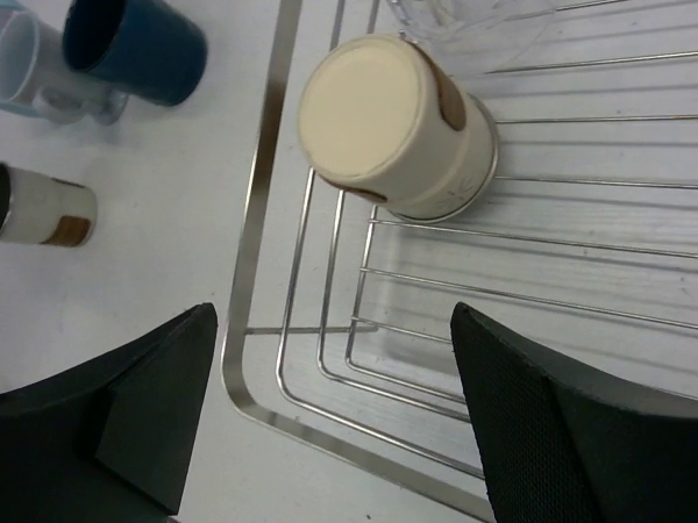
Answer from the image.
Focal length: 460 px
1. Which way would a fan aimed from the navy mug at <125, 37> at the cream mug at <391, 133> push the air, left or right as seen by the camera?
right
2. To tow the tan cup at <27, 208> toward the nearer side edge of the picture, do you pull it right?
no
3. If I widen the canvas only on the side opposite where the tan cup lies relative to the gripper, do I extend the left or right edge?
right
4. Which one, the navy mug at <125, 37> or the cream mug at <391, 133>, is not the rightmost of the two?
the navy mug
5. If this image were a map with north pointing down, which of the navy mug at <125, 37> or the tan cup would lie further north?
the tan cup
